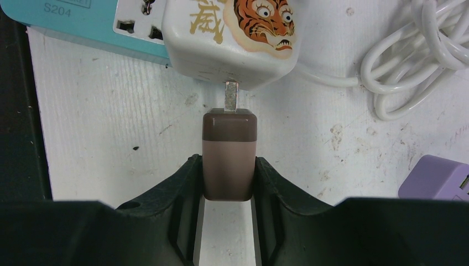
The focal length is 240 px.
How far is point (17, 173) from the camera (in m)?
0.172
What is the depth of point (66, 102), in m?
0.172
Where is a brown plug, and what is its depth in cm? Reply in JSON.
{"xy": [228, 133], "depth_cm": 11.4}
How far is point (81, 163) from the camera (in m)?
0.177
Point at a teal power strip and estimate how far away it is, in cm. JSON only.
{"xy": [83, 16], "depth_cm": 14.0}
